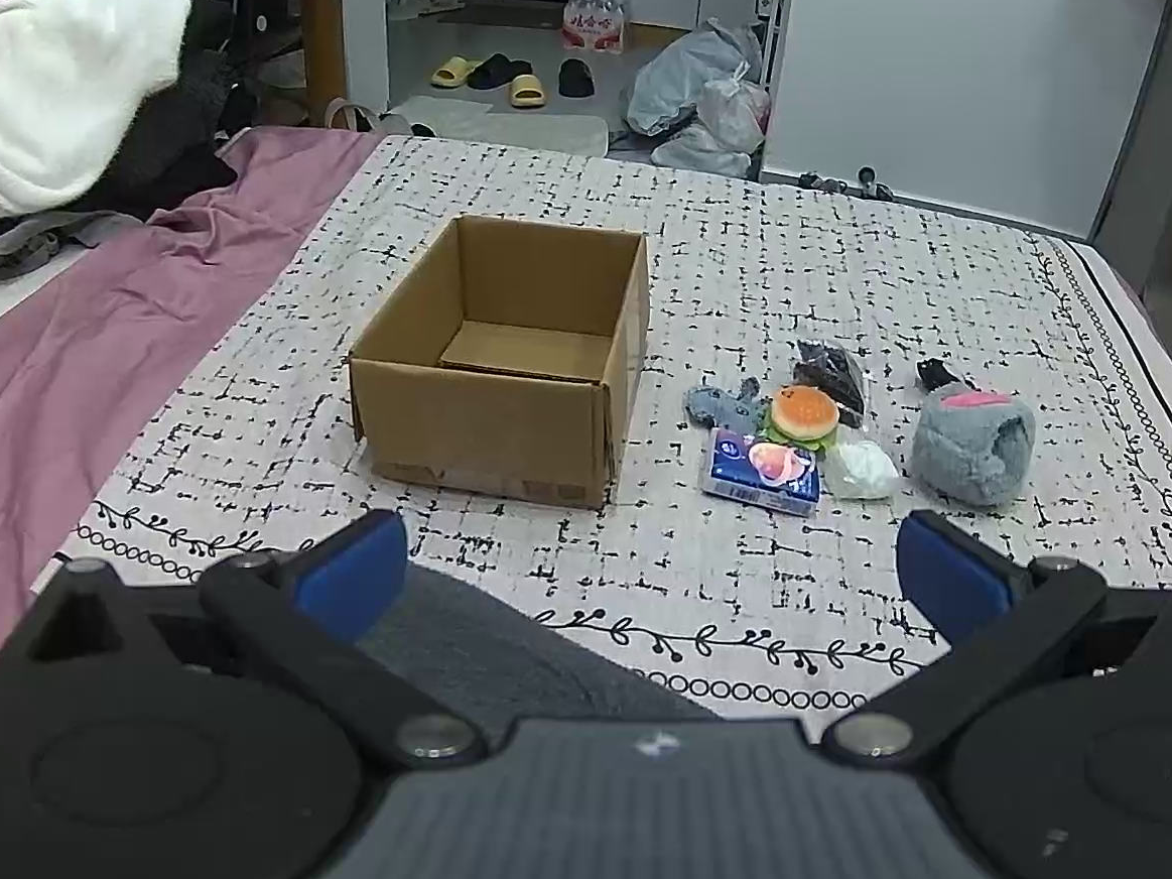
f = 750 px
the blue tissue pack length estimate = 7.5 cm
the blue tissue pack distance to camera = 45.8 cm
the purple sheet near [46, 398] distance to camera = 46.5 cm
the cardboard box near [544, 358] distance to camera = 57.5 cm
